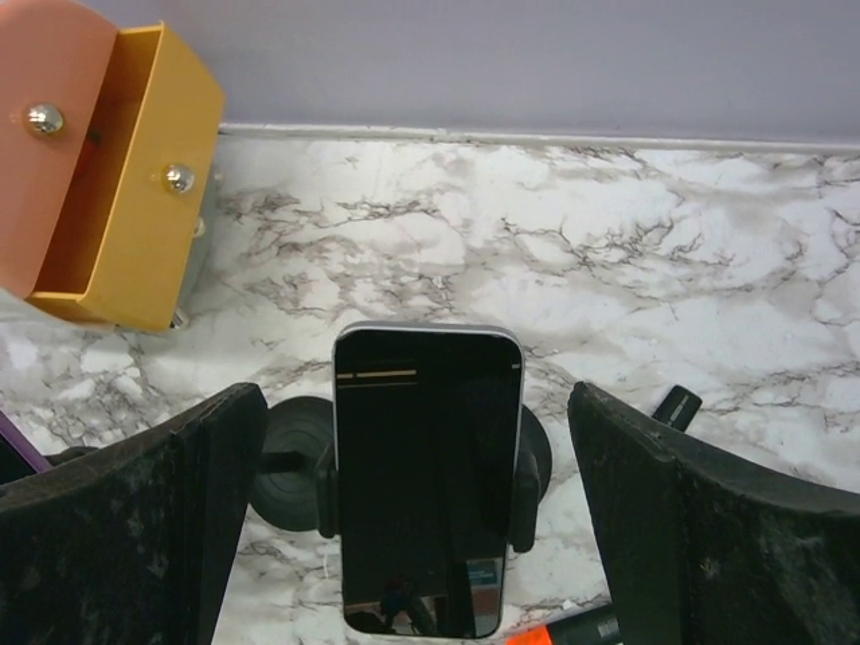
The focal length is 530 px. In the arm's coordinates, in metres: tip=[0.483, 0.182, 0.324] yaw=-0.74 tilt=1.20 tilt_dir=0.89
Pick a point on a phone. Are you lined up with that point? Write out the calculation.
Phone: pixel (426, 477)
Spot straight below the gripper: (443, 421)
Offset right in the image ≈ -0.009 m
Offset up in the image ≈ -0.019 m
Image right, in the arm's axes = (cos(yaw), sin(yaw)) = (cos(-0.74), sin(-0.74)) = (0.738, -0.674)
Image up, in the arm's axes = (-sin(yaw), cos(yaw)) = (0.674, 0.738)
Move = offset right · image right + offset up · image up = -0.009 · (0.738, -0.674) + (-0.019) · (0.674, 0.738) = (-0.019, -0.008) m
New position = tip + move = (0.483, 0.182) + (-0.019, -0.008) = (0.464, 0.174) m
Distance to move = √((-0.019)² + (-0.008)²) = 0.021 m
Lined up (within 0.02 m)? 0.021 ≥ 0.02, so no
